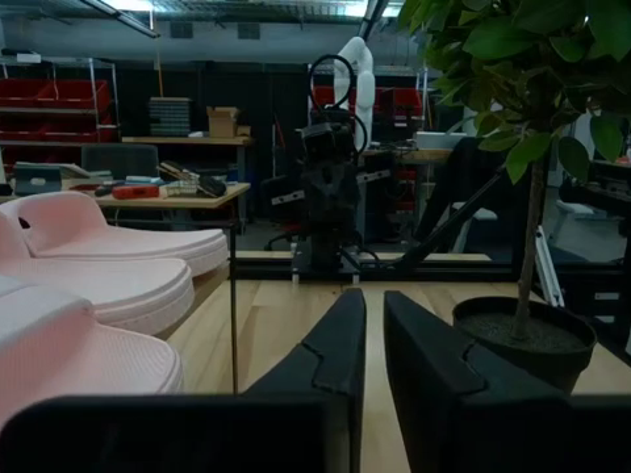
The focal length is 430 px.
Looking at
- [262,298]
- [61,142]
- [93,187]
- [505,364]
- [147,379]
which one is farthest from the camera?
[61,142]

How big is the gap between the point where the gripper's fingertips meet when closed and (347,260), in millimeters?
696

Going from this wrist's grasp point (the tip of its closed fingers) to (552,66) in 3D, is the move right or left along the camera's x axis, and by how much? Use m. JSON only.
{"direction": "right", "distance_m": 0.130}

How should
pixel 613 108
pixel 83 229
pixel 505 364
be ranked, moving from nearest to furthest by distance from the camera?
pixel 505 364 < pixel 613 108 < pixel 83 229

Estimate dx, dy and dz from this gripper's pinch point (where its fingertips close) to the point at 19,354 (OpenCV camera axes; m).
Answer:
(-0.119, 0.021, 0.044)

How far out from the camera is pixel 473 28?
0.856 feet

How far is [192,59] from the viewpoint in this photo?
4.671 meters

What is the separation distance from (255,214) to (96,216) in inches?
165.94

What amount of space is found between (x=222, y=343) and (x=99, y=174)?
7.594ft

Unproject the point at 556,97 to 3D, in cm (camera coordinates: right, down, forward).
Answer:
(16.2, -9.3, 27.7)

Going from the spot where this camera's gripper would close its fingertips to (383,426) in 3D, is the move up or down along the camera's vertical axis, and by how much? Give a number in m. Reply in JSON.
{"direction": "down", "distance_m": 0.158}

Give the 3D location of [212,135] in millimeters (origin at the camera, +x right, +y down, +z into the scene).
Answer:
(-1079, -1056, 4531)

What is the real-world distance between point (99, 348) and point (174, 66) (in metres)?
5.000

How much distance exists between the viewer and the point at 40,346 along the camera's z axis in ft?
0.535

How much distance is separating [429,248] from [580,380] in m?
0.345

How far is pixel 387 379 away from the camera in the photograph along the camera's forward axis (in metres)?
0.468

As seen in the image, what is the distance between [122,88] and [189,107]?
714mm

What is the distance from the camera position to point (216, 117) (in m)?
4.566

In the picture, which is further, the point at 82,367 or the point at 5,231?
the point at 5,231

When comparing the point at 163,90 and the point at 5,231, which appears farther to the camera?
the point at 163,90

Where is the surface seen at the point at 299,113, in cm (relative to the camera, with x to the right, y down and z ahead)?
(-17.3, -132.7, 462.4)

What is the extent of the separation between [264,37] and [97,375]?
5152mm

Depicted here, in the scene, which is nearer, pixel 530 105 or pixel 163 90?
pixel 530 105

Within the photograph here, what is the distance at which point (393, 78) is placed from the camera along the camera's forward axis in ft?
14.561

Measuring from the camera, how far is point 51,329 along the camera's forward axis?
6.68 inches

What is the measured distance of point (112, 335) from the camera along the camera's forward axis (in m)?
0.203

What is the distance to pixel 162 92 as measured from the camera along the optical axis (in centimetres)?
462.1
